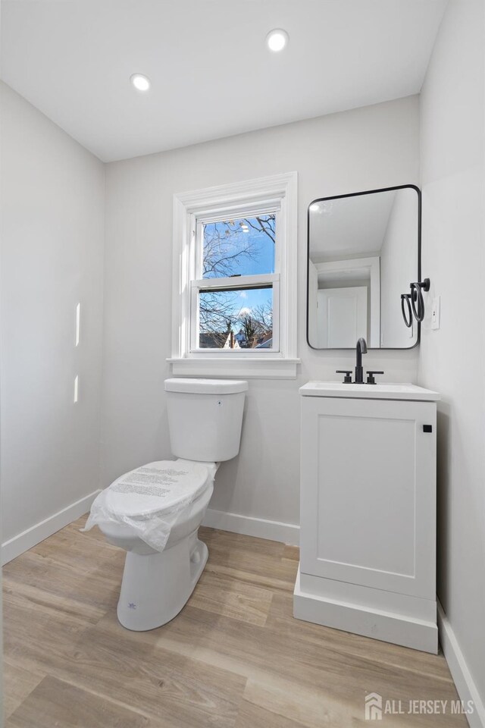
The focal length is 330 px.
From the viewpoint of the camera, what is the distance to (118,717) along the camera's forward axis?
933mm

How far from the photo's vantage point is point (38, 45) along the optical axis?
141 centimetres

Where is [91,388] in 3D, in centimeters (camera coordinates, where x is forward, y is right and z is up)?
(212, -98, -16)

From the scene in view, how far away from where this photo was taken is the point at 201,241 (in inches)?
83.4

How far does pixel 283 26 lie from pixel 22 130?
52.6 inches

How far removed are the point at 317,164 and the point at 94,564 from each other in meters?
2.33

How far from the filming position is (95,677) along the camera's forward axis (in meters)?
1.04

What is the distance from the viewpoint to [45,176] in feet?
5.85

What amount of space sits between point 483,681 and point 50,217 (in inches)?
100

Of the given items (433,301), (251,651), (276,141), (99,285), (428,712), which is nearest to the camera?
(428,712)

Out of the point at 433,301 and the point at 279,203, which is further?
the point at 279,203

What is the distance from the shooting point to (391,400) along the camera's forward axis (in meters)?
1.20

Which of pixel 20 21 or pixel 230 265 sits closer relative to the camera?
pixel 20 21

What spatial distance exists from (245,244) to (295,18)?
0.98 meters

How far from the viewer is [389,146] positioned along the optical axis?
1641mm

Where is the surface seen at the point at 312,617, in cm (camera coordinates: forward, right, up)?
(126, 27, -98)

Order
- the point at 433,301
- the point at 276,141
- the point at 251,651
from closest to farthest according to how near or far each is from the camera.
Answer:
the point at 251,651
the point at 433,301
the point at 276,141

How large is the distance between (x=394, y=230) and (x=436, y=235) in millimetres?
350

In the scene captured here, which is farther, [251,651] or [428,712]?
[251,651]

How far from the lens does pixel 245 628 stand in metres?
1.23

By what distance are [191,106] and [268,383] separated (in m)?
1.51

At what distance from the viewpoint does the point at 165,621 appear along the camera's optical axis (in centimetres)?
124

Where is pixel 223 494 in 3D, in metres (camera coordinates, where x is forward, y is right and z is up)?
(1.92, -0.11, -0.76)
